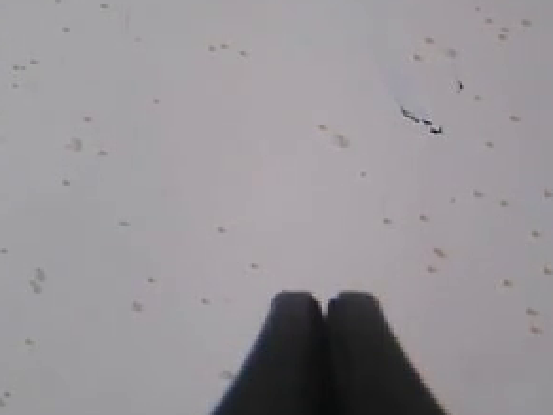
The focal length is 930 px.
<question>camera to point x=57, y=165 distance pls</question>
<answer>33.8 cm</answer>
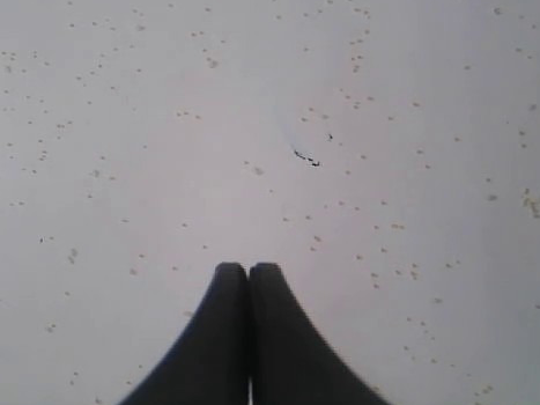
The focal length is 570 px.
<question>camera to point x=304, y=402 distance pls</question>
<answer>7.2 cm</answer>
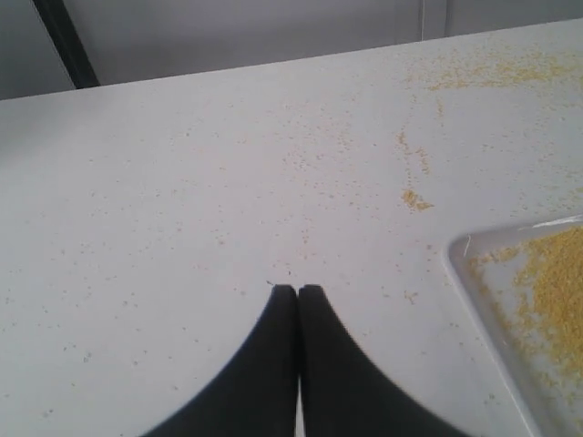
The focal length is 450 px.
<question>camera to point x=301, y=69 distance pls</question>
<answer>68.3 cm</answer>
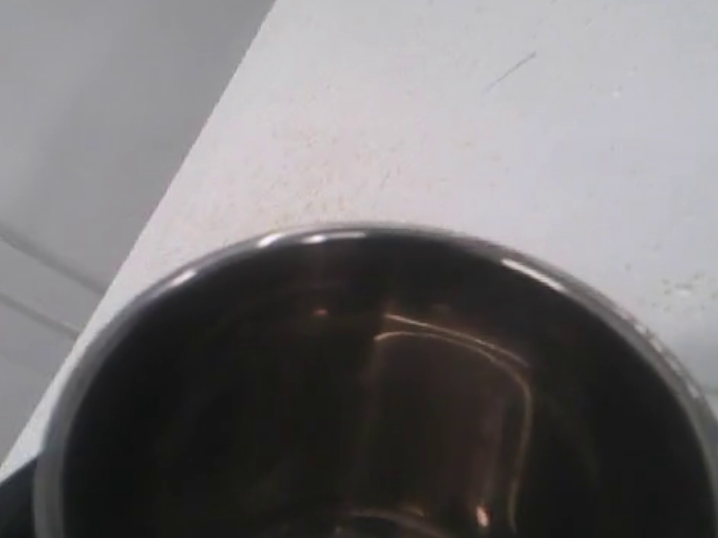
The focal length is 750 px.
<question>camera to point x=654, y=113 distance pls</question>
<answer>37.5 cm</answer>
